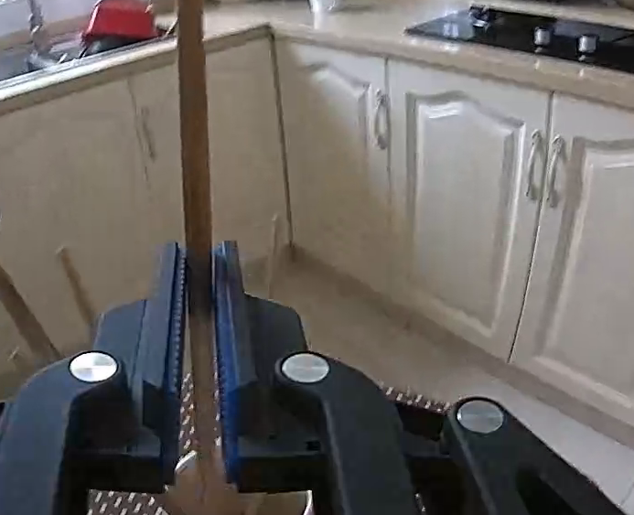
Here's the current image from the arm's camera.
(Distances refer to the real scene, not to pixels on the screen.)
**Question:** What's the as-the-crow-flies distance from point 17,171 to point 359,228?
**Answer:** 94.8 centimeters

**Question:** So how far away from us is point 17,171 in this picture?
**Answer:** 117.9 centimeters

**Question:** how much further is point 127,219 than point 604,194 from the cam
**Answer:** 46.9 centimeters

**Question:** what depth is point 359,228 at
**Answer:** 165.1 centimeters

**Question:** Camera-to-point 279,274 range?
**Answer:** 191.9 centimeters

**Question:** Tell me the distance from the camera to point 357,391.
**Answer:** 7.5 centimeters

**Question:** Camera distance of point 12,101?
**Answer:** 109.2 centimeters

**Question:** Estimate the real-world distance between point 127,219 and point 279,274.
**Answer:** 61.4 centimeters

